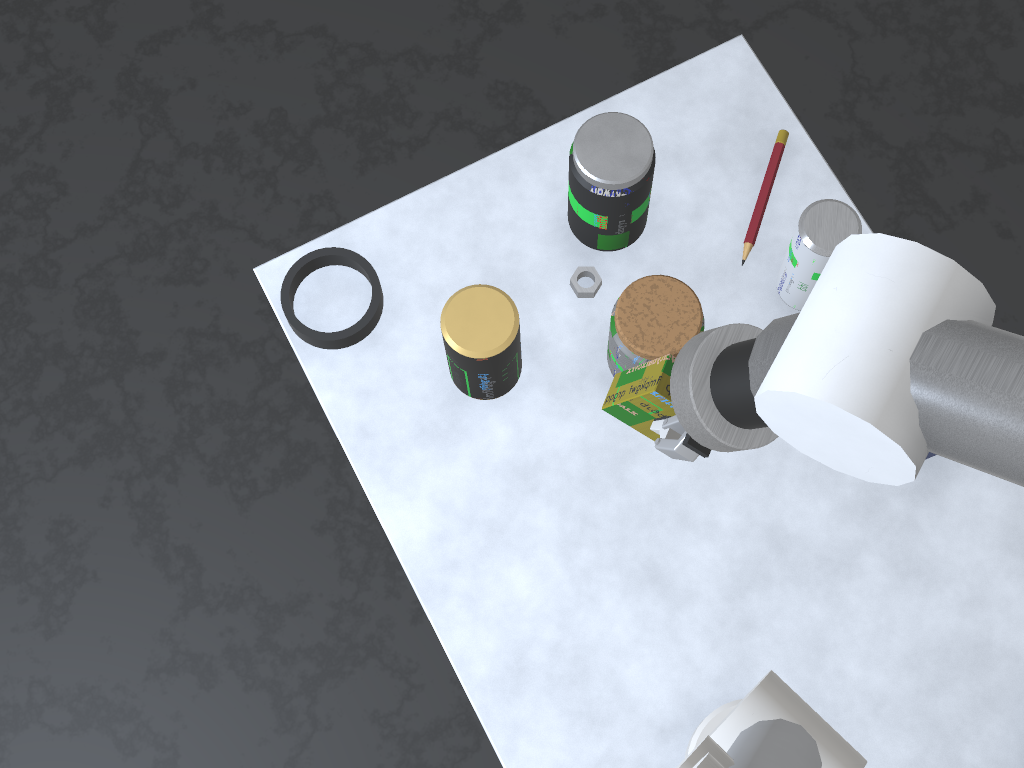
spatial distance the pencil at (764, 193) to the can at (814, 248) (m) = 0.17
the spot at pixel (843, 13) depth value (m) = 2.47
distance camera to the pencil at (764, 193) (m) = 1.36
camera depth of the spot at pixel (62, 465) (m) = 2.25
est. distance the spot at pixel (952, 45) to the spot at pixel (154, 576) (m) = 1.56
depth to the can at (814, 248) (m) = 1.21
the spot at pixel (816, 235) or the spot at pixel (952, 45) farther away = spot at pixel (952, 45)
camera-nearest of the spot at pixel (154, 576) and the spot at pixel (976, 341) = spot at pixel (976, 341)
